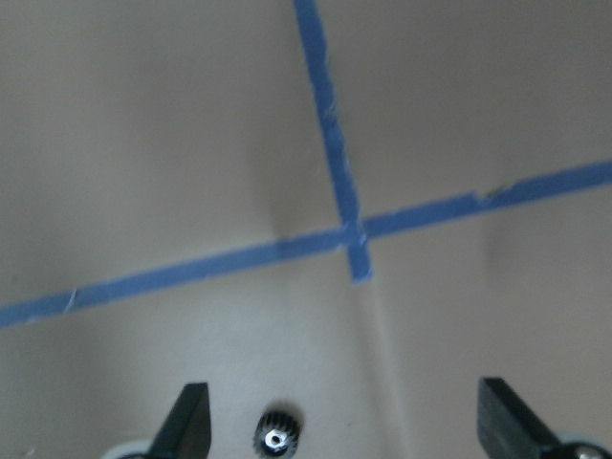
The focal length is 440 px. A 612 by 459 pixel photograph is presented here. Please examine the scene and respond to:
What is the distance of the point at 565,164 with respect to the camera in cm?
18.6

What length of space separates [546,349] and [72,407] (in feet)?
0.761

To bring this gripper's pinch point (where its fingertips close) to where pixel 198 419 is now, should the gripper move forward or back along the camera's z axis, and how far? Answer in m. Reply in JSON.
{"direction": "back", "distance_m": 0.029}

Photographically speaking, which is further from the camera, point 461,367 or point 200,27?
point 461,367

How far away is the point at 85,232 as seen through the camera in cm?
20.6

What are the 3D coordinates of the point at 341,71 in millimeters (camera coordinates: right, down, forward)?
(14, -66, 185)

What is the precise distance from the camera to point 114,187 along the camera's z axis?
201 millimetres

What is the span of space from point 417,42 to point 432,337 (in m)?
0.128

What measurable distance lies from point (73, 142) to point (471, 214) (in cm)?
17.9

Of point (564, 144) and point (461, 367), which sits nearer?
point (564, 144)

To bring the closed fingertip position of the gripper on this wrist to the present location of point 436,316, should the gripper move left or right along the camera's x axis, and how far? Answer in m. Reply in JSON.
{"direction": "right", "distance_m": 0.047}

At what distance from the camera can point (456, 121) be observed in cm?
18.6

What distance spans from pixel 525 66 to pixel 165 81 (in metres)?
0.150

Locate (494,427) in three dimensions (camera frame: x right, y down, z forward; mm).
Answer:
(56, 59, 132)

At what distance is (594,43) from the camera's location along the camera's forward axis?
177 mm

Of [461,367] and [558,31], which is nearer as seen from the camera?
[558,31]

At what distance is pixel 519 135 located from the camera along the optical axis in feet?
0.607

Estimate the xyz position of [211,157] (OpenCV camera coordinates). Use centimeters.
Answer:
(-4.2, -3.2, 19.6)

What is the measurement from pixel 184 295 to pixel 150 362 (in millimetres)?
40

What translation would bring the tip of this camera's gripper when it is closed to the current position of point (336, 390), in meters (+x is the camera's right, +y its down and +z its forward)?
(0.002, 0.019, 0.052)

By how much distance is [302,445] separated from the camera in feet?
0.720

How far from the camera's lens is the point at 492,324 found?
20.1cm

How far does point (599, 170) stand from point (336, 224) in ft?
0.368

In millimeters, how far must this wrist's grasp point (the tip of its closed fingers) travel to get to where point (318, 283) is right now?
55

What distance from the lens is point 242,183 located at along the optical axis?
0.646 feet
